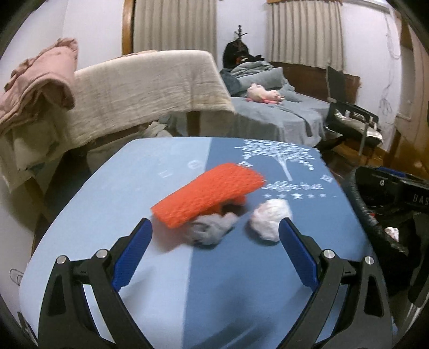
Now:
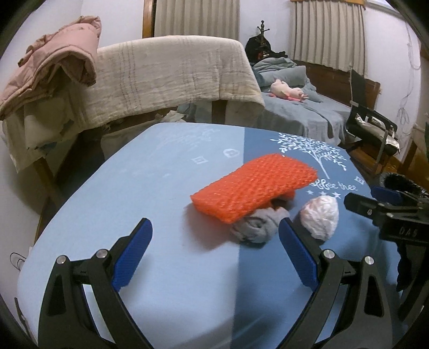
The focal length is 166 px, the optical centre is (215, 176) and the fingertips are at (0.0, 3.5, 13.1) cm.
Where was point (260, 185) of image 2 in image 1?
[201, 195]
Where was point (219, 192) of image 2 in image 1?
[168, 202]
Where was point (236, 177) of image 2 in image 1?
[185, 189]
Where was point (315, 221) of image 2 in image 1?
[261, 224]
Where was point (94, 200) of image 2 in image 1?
[81, 214]
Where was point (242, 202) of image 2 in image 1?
[181, 211]
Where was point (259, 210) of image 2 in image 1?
[202, 217]
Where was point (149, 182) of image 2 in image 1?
[124, 196]
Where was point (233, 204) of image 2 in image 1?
[173, 213]
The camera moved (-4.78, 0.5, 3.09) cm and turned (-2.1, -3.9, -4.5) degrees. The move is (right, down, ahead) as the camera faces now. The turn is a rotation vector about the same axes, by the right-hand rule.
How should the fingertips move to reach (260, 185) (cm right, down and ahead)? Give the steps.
Match in image 1: (201, 195)
Lens distortion: small
Without the rotation = (201, 195) rotated by (2.1, 3.9, 4.5) degrees = (211, 188)
Disparity in x = 211 - 260 = -49 px
Pixels from centre = 211 - 215 = -4 px
Depth = (focal length × move right - pixels from centre × move ahead) / disparity = (166 × (-4.78) - (-4) × 3.09) / (-49) = (-793.48 - (-12.36)) / (-49) = -781.12 / (-49) = 15.9 cm
Right of the camera = (x - centre x) × depth / focal length = (260 - 215) × 15.9 / 166 = 4.3 cm
Down from the camera = (y - centre y) × depth / focal length = (185 - 176) × 15.9 / 166 = 0.9 cm
Offset = (right, down, depth) - fingertips = (4.3, 0.9, 15.9) - (0.0, 3.5, 13.1) = (4.3, -2.6, 2.8) cm
If I closed now, would that point be between the fingertips? no
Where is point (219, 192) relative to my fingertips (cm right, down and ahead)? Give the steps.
Match in image 1: (168, 202)
Lens distortion: too large to triangulate
Estimated depth ≈ 15.7 cm
Right of the camera = (x - centre x) × depth / focal length = (219 - 215) × 15.7 / 166 = 0.4 cm
Down from the camera = (y - centre y) × depth / focal length = (192 - 176) × 15.7 / 166 = 1.5 cm
Offset = (right, down, depth) - fingertips = (0.4, 1.5, 15.7) - (0.0, 3.5, 13.1) = (0.4, -2.0, 2.6) cm
If I closed now, would that point be between the fingertips? no
